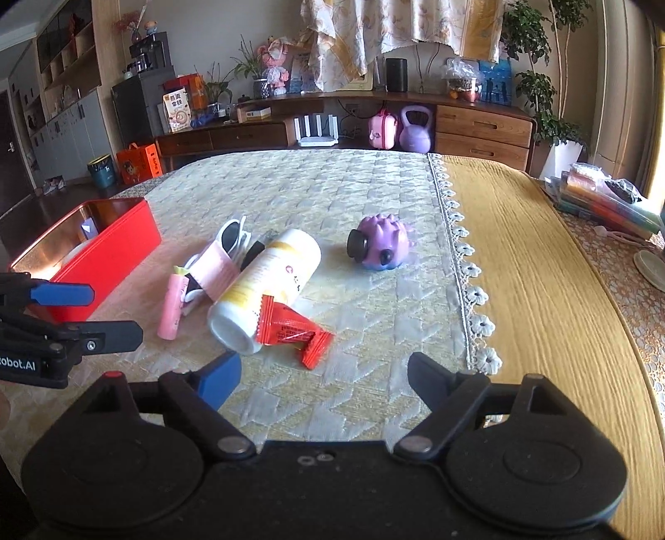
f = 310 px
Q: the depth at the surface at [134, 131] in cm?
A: 198
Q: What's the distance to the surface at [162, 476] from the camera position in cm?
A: 4
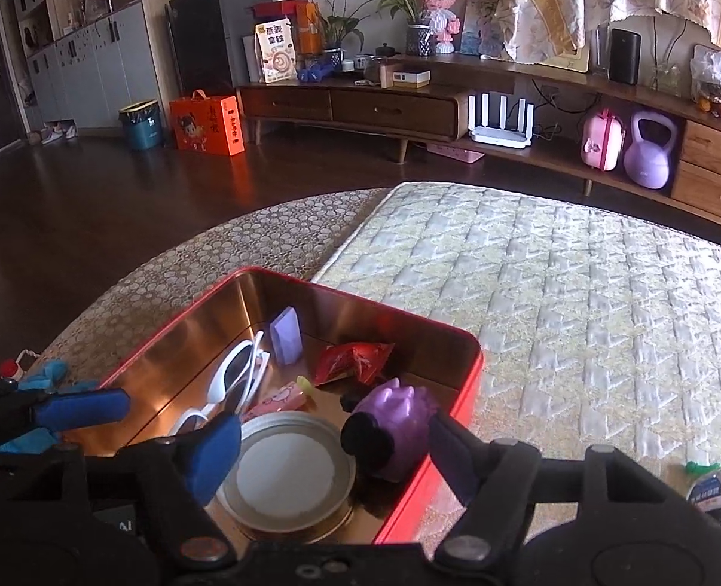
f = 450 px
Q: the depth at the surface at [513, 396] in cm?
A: 29
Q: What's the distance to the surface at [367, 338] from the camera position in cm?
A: 30
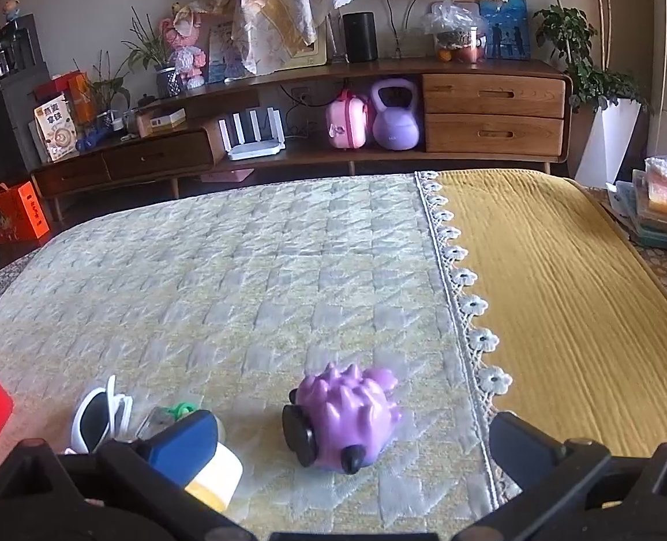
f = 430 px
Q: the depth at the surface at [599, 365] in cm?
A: 23
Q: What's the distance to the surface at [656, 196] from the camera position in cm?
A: 33
